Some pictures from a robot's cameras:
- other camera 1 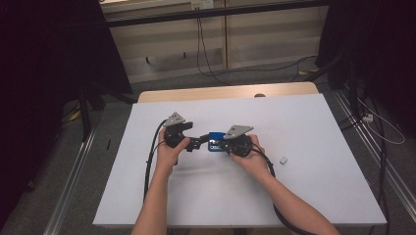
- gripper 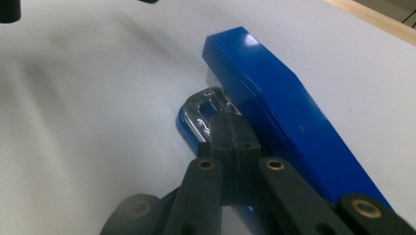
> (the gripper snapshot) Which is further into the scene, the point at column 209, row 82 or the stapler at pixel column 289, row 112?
point at column 209, row 82
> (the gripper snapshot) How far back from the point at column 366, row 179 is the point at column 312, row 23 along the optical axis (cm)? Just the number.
15.4
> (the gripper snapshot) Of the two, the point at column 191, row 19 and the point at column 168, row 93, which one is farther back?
point at column 191, row 19
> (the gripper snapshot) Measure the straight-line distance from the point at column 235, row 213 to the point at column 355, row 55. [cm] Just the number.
19.3
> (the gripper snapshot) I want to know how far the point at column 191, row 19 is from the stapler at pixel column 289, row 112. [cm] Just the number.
17.5
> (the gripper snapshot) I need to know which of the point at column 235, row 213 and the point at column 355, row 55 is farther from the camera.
point at column 355, row 55
